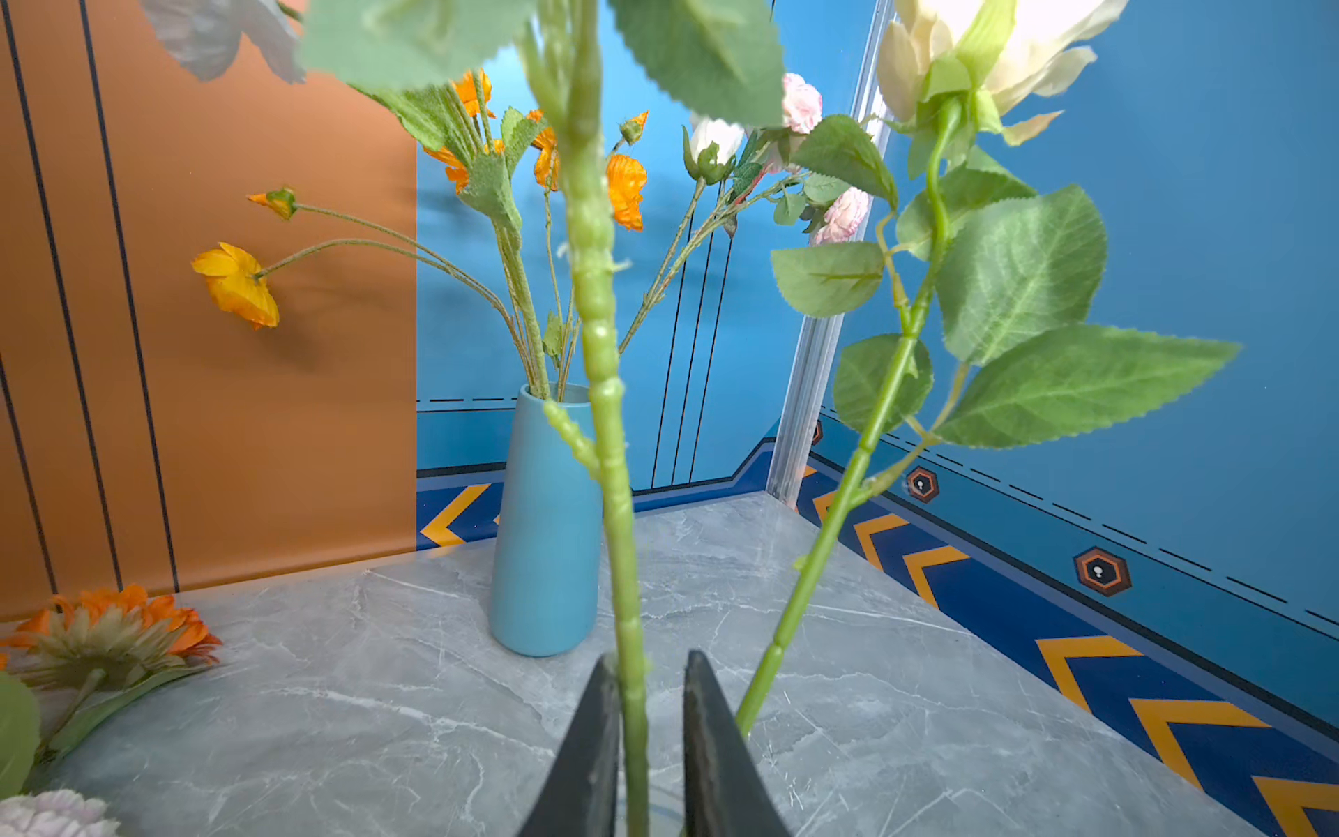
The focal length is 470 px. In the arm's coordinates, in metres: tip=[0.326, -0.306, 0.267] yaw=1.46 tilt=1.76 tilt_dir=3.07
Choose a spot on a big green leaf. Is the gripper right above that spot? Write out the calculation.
Big green leaf: at (1085, 376)
Going straight down, the gripper lands at: (648, 680)
Offset right in the image ≈ 0.083 m
Offset up in the image ≈ 0.021 m
Image right, in the arm's axes = (cos(yaw), sin(yaw)) = (cos(1.46), sin(1.46)) = (0.111, 0.994)
Image up, in the arm's axes = (-sin(yaw), cos(yaw)) = (-0.994, 0.111)
Move = offset right * image right + offset up * image up = 0.083 * (0.111, 0.994) + 0.021 * (-0.994, 0.111) = (-0.012, 0.085) m
Goal = tip + move = (0.326, -0.306) + (-0.012, 0.085) = (0.314, -0.221) m
Length of the move = sqrt((-0.012)^2 + 0.085^2) = 0.086 m
Lined up (within 0.02 m)? 0.086 >= 0.02, so no
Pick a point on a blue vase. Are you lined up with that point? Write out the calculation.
Blue vase: at (546, 556)
Going straight down, the gripper lands at: (648, 680)
Offset right in the image ≈ -0.058 m
Offset up in the image ≈ 0.264 m
Image right, in the arm's axes = (cos(yaw), sin(yaw)) = (cos(1.46), sin(1.46)) = (0.111, 0.994)
Image up, in the arm's axes = (-sin(yaw), cos(yaw)) = (-0.994, 0.111)
Move = offset right * image right + offset up * image up = -0.058 * (0.111, 0.994) + 0.264 * (-0.994, 0.111) = (-0.269, -0.028) m
Goal = tip + move = (0.326, -0.306) + (-0.269, -0.028) = (0.057, -0.334) m
Length of the move = sqrt((-0.269)^2 + (-0.028)^2) = 0.270 m
Lined up (within 0.02 m)? 0.270 >= 0.02, so no
